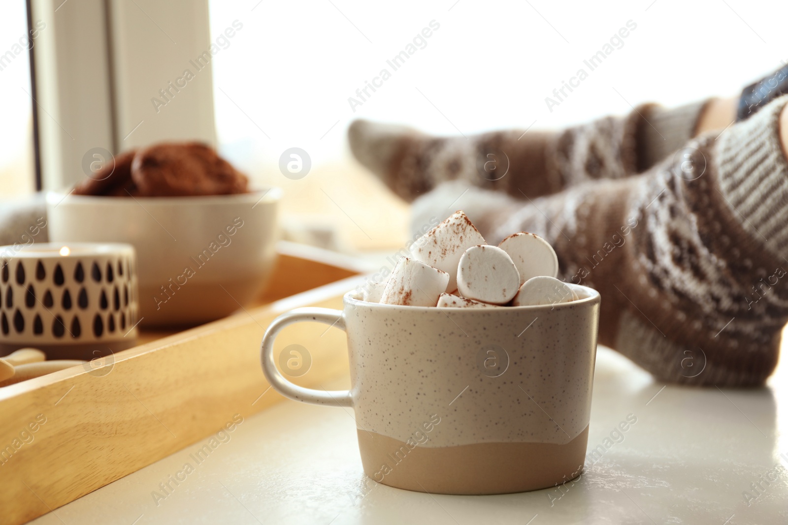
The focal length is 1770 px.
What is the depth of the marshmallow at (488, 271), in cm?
65.4
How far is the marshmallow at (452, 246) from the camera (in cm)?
67.6
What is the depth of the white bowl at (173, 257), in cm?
83.4
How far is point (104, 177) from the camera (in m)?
0.848
